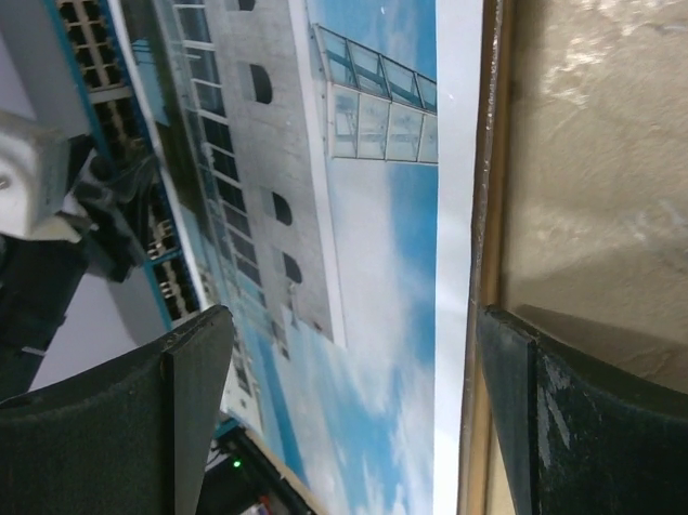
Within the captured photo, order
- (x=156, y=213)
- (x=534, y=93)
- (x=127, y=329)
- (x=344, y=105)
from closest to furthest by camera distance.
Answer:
(x=534, y=93)
(x=344, y=105)
(x=156, y=213)
(x=127, y=329)

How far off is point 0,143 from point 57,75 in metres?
0.207

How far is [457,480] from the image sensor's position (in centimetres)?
20.1

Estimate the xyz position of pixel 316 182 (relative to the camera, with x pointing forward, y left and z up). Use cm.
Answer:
(20.2, 1.1, 3.2)

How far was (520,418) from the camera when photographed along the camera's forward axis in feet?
0.358

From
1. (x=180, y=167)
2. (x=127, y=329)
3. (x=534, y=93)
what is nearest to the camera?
(x=534, y=93)

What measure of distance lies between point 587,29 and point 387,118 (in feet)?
0.222

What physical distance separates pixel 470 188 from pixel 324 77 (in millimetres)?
72

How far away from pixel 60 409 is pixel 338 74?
135mm

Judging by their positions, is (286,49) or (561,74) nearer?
(561,74)

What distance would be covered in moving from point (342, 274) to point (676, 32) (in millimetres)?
152

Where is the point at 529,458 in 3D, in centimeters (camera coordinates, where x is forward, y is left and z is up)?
(10.4, -4.2, -4.6)

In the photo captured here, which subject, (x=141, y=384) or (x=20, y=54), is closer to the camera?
(x=141, y=384)

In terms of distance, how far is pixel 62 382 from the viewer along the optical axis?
0.086 metres

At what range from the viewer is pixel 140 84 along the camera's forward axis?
339 millimetres

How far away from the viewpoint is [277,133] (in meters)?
0.213

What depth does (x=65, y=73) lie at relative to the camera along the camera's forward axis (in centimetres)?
34.4

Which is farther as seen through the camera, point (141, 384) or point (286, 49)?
point (286, 49)

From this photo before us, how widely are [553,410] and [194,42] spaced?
0.241 m

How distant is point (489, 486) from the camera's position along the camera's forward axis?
0.190 m

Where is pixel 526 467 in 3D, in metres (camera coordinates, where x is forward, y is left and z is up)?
(0.105, -0.042, -0.048)

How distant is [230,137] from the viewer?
0.254 meters

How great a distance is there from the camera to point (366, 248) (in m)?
0.191
